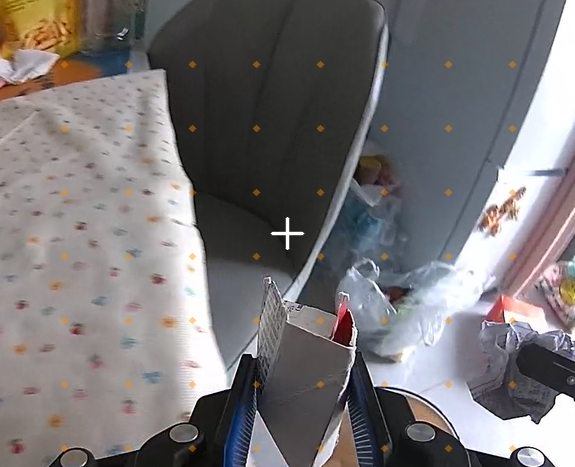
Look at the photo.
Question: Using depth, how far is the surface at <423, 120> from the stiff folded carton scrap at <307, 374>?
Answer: 104.8 centimetres

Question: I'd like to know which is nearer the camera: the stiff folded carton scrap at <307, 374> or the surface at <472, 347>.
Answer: the stiff folded carton scrap at <307, 374>

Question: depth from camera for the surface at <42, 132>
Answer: 34.0 centimetres

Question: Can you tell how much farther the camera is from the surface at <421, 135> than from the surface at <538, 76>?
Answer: 39.2 centimetres

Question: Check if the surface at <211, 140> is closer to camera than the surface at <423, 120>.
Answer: yes

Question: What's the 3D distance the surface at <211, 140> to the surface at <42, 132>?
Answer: 41.2 centimetres

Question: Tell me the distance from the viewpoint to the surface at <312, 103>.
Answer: 59.3 centimetres

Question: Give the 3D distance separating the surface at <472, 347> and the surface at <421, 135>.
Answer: 70.9 centimetres

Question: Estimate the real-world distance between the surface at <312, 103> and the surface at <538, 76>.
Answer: 52.6 centimetres

